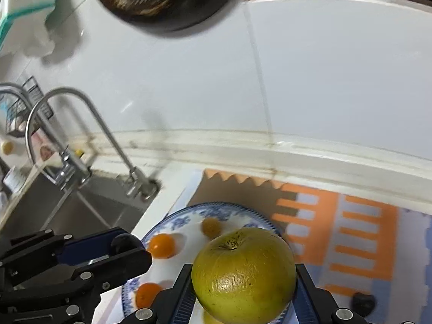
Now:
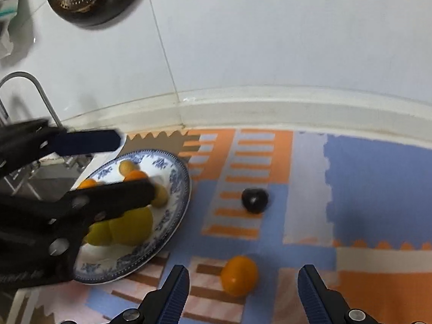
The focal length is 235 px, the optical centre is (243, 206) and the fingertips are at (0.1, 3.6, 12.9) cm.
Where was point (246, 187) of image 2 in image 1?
[352, 282]
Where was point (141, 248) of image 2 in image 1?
out of view
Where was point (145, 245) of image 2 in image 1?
out of view
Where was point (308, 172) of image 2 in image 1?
[410, 266]
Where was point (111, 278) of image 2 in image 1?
out of view
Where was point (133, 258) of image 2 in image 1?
out of view
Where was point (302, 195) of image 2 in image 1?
[403, 297]
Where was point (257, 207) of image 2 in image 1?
[364, 312]
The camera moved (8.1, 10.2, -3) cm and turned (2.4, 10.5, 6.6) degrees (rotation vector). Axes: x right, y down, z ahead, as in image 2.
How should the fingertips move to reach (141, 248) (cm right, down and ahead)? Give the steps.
Same point in image 1: out of view, so can't triangulate
Depth by eye ≈ 22.5 cm
Right of the camera ≈ -10.6 cm
Down from the camera ≈ 4.3 cm
From the fingertips = (right, down, depth) − fingertips = (-10.6, 4.3, 22.5) − (0.1, 3.6, 12.9) = (-10.7, 0.7, 9.6) cm
Would closing now pinch that exact spot? no
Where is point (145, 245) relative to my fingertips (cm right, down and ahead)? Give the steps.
Same point in image 1: out of view, so can't triangulate
Depth by eye ≈ 22.7 cm
Right of the camera ≈ -10.2 cm
Down from the camera ≈ 4.0 cm
From the fingertips = (right, down, depth) − fingertips = (-10.2, 4.0, 22.7) − (0.1, 3.6, 12.9) = (-10.3, 0.4, 9.8) cm
Would closing now pinch that exact spot? no
